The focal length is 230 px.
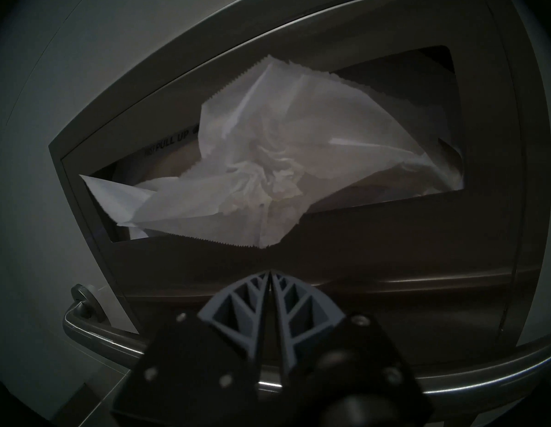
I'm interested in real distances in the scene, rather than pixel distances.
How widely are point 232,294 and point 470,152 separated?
13.9cm

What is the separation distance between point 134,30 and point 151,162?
0.106 metres

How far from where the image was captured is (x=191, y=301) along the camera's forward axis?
0.724 feet

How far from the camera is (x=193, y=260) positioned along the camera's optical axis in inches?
7.75

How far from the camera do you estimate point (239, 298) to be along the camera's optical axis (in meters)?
0.090

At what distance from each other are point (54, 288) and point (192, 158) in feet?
1.732

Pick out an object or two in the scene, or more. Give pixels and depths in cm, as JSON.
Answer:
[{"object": "dispenser", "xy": [394, 241], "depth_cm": 13.5}]

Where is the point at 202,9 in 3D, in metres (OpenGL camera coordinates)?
(-0.047, 0.132, -0.121)

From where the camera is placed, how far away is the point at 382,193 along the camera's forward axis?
0.434 feet

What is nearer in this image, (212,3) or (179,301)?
(212,3)

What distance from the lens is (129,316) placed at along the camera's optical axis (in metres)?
0.282

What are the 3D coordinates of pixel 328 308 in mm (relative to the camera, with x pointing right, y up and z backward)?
(20, -36, -83)

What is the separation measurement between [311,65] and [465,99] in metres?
0.082

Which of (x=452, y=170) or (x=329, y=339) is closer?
(x=329, y=339)

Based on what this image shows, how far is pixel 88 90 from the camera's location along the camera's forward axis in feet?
0.563

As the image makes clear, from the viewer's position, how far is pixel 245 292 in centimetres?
10.1

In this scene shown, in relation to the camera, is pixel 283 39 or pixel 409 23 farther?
pixel 283 39

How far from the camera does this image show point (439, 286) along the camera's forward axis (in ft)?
0.444
